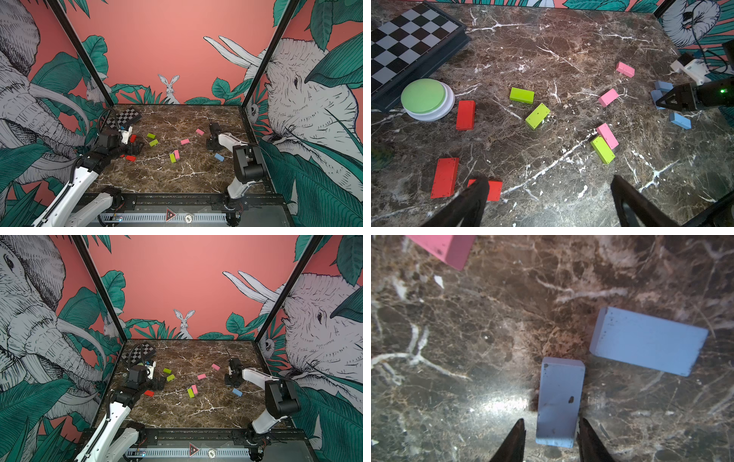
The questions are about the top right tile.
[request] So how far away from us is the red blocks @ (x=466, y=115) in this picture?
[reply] Maybe 27.5cm.
